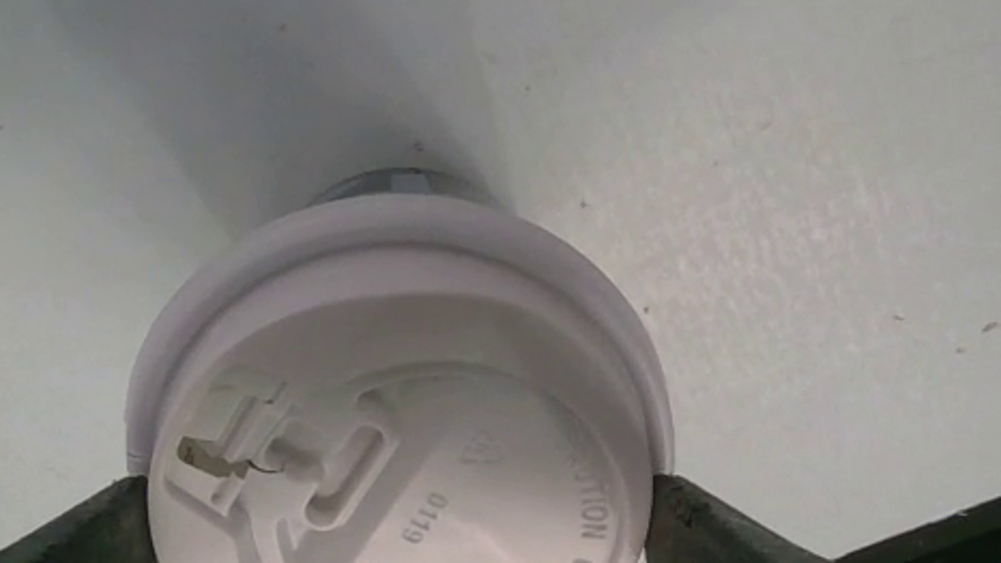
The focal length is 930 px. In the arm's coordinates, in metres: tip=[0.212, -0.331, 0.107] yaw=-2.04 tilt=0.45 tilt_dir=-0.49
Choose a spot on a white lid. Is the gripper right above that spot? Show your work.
White lid: pixel (402, 417)
Going straight down, the gripper lands at: (401, 498)
Error right in the image ≈ 0.001 m
Error up in the image ≈ 0.016 m
Image right, in the arm's axes = (cos(yaw), sin(yaw)) = (cos(-2.04), sin(-2.04)) = (-0.452, -0.892)
Image up, in the arm's axes = (-sin(yaw), cos(yaw)) = (0.892, -0.452)
Move = error right × image right + error up × image up = 0.001 × (-0.452, -0.892) + 0.016 × (0.892, -0.452) = (0.014, -0.008) m
Target = tip + move = (0.212, -0.331) + (0.014, -0.008) = (0.226, -0.339) m
Distance to move = √(0.014² + (-0.008)²) = 0.016 m
Lined up (within 0.02 m)? 0.016 < 0.02, so yes
